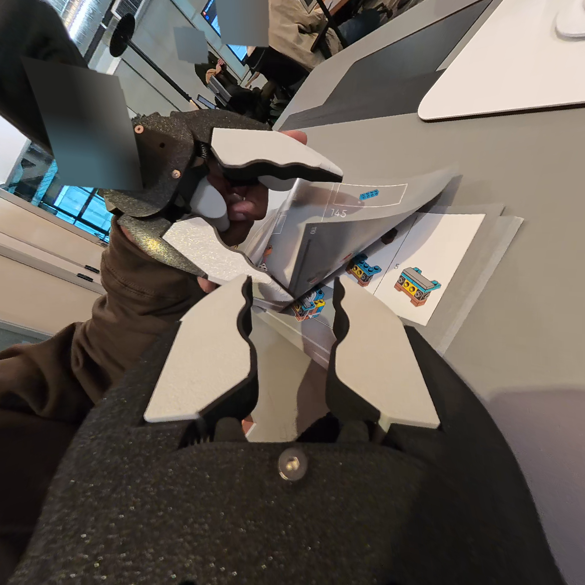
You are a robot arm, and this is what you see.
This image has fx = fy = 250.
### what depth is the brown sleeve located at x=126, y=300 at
263 mm

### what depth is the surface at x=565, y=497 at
81 mm

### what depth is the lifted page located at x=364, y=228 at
160 mm

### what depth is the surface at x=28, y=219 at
3016 mm

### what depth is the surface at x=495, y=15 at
211 mm

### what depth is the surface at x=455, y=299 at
132 mm

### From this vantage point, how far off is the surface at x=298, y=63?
1690 mm

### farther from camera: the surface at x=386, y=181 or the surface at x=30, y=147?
the surface at x=30, y=147

